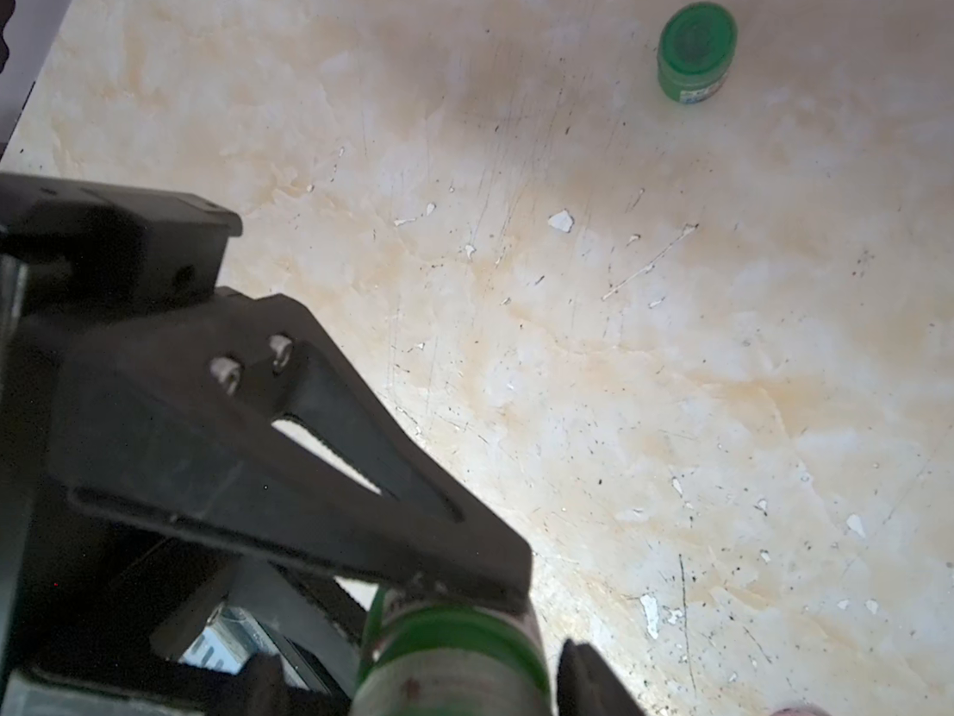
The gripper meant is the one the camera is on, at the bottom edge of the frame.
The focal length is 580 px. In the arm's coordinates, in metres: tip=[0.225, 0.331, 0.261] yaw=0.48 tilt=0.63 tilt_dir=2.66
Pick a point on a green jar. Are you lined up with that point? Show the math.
Green jar: at (452, 713)
Going straight down, the gripper lands at: (420, 682)
Offset right in the picture ≈ 0.010 m
Offset up in the picture ≈ 0.005 m, after correcting for the viewing angle (in raw pixels, the point is below the landing spot)
Picture right, in the arm's axes = (cos(yaw), sin(yaw)) = (cos(0.48), sin(0.48)) = (0.887, 0.462)
Picture up, in the arm's axes = (-sin(yaw), cos(yaw)) = (-0.462, 0.887)
Move = offset right × picture right + offset up × picture up = 0.010 × (0.887, 0.462) + 0.005 × (-0.462, 0.887) = (0.007, 0.009) m
Target = tip + move = (0.225, 0.331) + (0.007, 0.009) = (0.232, 0.340) m
Length of the move = √(0.007² + 0.009²) = 0.011 m
Lined up (within 0.02 m)? 0.011 < 0.02, so yes
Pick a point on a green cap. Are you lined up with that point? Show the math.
Green cap: at (696, 38)
Going straight down, the gripper lands at: (420, 682)
Offset right in the picture ≈ 0.052 m
Offset up in the picture ≈ 0.195 m
Picture right, in the arm's axes = (cos(yaw), sin(yaw)) = (cos(0.48), sin(0.48)) = (0.887, 0.462)
Picture up, in the arm's axes = (-sin(yaw), cos(yaw)) = (-0.462, 0.887)
Move = offset right × picture right + offset up × picture up = 0.052 × (0.887, 0.462) + 0.195 × (-0.462, 0.887) = (-0.044, 0.197) m
Target = tip + move = (0.225, 0.331) + (-0.044, 0.197) = (0.181, 0.528) m
Length of the move = √((-0.044)² + 0.197²) = 0.202 m
Lined up (within 0.02 m)? 0.202 ≥ 0.02, so no
